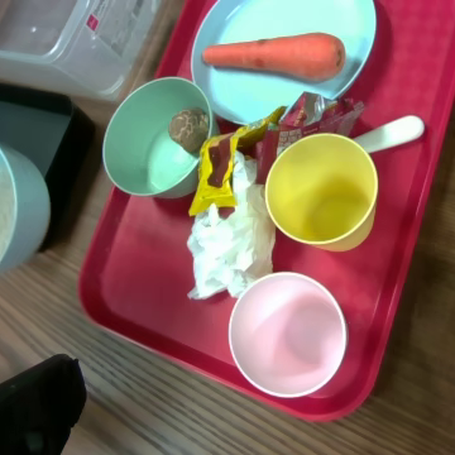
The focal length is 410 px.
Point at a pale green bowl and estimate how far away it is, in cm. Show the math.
Location: (151, 168)
Edges: (139, 195), (178, 79)
Size in pixels = sqrt((178 - 139)^2 + (195 - 79)^2) = 122 px
True size: about 12.0 cm
Depth = focal length * true size / size in pixels = 410 * 12.0 / 122 = 40.3 cm
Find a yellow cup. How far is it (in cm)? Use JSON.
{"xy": [321, 178], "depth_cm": 31.9}
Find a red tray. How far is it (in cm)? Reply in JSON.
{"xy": [137, 278], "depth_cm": 40.3}
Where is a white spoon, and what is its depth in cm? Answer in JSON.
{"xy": [403, 130], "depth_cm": 33.8}
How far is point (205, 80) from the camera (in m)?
0.43
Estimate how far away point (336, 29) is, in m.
0.39
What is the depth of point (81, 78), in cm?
42.7
